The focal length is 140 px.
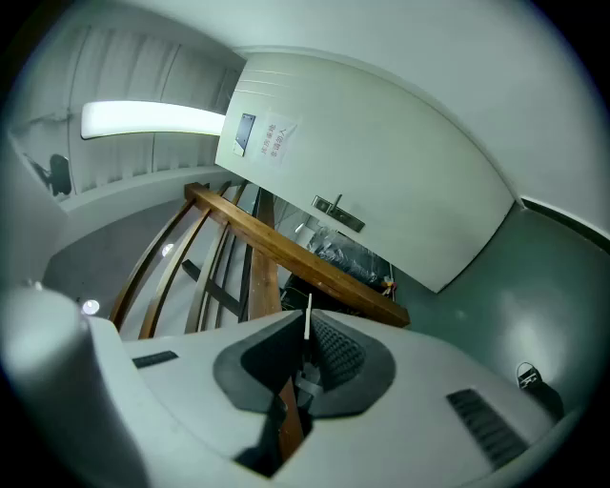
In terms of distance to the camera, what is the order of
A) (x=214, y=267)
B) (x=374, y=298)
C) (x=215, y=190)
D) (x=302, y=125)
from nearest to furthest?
(x=302, y=125), (x=374, y=298), (x=215, y=190), (x=214, y=267)

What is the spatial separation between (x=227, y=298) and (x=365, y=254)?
6.707 feet

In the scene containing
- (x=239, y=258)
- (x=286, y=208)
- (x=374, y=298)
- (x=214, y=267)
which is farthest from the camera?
(x=286, y=208)

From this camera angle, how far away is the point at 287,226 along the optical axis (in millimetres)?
4518

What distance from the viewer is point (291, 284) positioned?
4.970 ft

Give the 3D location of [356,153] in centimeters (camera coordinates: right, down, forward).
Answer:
(27.0, -47.6, 67.7)

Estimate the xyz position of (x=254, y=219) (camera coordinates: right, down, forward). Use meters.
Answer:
(-0.438, -0.193, 1.157)

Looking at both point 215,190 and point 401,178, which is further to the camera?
point 215,190

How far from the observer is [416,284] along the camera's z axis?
116.8cm

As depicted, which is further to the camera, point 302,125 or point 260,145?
point 260,145

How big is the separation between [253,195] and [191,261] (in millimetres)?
2245

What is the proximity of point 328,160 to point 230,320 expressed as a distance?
2.26 metres

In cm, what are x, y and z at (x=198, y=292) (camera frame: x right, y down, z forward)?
(-53.2, 24.4, 59.5)

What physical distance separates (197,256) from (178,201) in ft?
4.08

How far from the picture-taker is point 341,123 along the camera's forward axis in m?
0.62

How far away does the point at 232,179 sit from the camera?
66.70 inches

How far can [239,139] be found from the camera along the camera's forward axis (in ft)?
2.72

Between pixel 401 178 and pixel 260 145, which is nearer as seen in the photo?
pixel 401 178

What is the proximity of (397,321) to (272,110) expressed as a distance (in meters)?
1.78

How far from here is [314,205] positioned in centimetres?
88.8

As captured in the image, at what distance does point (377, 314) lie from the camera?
101.4cm

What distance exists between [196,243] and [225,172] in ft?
5.36

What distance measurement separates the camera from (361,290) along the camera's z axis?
104.4cm
